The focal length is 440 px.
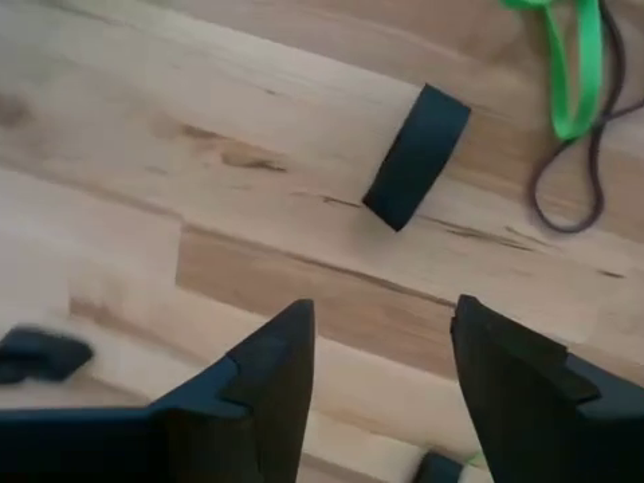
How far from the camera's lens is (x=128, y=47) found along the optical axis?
0.632ft

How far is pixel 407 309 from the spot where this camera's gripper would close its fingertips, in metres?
0.11

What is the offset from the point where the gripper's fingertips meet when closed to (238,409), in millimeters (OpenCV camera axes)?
(-28, 3, -52)

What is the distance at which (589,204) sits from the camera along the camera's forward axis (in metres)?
0.17

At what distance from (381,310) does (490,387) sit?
135 millimetres

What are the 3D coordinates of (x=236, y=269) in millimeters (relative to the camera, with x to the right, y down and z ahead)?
(-43, 14, 225)

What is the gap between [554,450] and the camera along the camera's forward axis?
6.0cm

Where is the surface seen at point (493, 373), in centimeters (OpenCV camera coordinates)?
(3.2, 2.4, 7.9)

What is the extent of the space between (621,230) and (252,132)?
162 millimetres

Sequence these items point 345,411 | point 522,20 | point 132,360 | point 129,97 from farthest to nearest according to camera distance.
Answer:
1. point 132,360
2. point 345,411
3. point 129,97
4. point 522,20

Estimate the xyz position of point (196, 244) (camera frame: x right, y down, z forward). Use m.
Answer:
(-0.063, 0.002, 0.225)

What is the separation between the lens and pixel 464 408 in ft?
0.74

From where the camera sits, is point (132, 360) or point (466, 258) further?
point (132, 360)

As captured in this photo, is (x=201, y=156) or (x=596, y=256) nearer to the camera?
(x=596, y=256)

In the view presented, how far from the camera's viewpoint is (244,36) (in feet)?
0.59

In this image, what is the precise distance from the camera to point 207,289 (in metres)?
0.23

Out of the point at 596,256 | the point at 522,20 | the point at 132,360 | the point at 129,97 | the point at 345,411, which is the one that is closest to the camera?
the point at 522,20

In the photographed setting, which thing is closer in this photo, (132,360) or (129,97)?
(129,97)

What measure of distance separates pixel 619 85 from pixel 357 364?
0.17 metres

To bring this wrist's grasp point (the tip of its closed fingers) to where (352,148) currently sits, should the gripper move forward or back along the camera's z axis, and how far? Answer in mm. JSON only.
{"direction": "forward", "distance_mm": 78}

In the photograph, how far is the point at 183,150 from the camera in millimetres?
206

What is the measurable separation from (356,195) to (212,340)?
120 millimetres

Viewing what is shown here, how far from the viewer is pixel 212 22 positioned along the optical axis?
180 millimetres

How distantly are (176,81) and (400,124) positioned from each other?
3.90 inches

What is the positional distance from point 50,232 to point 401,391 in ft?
0.69

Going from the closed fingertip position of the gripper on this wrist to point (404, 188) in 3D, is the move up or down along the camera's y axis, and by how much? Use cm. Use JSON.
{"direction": "up", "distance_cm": 4.0}

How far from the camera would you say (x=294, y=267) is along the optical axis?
21.7 centimetres
